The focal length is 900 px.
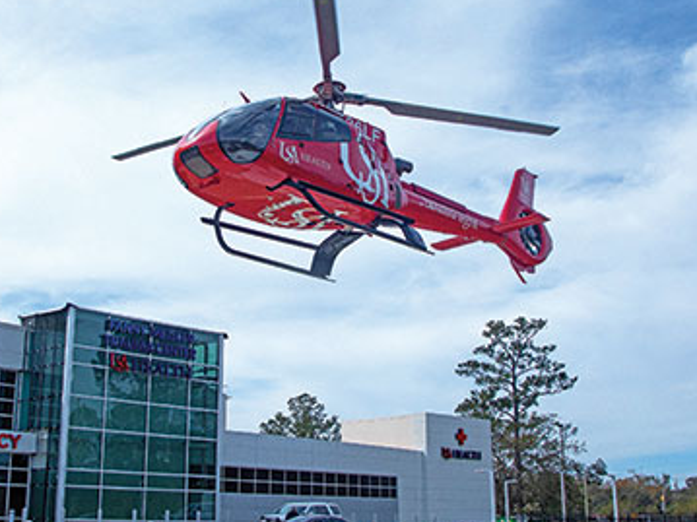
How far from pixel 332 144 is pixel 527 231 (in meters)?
8.13

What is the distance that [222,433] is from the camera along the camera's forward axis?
4071 centimetres

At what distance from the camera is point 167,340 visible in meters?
39.1

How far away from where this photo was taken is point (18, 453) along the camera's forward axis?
35003mm

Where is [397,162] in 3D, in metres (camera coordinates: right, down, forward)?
(0.94, -1.92, 17.38)

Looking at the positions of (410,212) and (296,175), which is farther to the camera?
(410,212)

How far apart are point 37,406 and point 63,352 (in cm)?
245

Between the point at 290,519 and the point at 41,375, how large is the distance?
12.4 m

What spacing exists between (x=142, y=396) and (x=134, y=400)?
0.44m

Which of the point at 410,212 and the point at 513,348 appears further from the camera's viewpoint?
the point at 513,348

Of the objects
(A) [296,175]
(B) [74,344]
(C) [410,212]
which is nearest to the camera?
(A) [296,175]

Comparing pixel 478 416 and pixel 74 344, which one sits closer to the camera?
pixel 74 344

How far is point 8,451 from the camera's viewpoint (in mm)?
34215

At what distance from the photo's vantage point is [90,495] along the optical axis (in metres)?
35.0

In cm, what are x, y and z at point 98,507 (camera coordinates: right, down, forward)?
(-973, 956, 3506)

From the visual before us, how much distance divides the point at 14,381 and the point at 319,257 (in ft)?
80.6

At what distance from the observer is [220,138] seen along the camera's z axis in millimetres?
13560

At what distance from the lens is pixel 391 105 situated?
15.4m

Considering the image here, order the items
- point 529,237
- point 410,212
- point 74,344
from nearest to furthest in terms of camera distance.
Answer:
1. point 410,212
2. point 529,237
3. point 74,344

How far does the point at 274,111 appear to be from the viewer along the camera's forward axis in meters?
14.1

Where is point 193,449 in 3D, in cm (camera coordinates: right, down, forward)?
(-676, 818, 3929)

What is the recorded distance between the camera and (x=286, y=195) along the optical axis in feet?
48.2

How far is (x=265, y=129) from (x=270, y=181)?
889 millimetres
